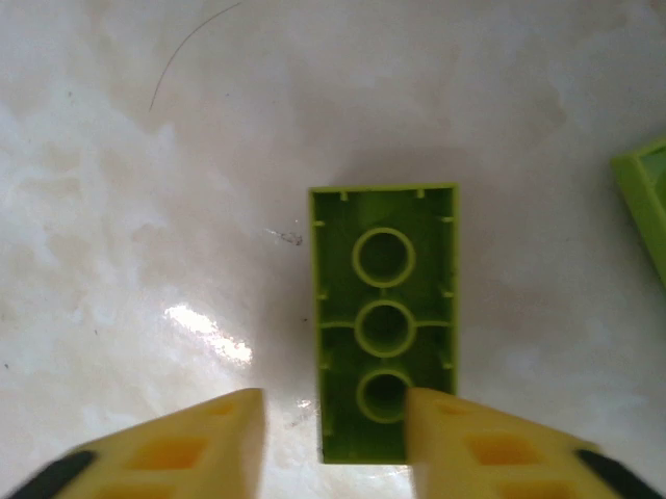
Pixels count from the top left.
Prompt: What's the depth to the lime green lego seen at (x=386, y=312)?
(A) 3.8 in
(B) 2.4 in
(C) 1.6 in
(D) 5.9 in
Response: (A)

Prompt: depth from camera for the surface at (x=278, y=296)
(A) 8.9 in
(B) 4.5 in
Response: (B)

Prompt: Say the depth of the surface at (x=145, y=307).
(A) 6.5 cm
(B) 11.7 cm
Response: (B)

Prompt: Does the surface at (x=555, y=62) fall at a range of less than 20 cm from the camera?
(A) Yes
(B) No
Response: (A)

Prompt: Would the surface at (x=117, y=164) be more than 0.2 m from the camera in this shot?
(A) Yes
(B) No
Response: (B)

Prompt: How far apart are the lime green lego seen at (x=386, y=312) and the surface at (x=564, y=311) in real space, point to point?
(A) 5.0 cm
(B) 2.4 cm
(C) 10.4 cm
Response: (A)

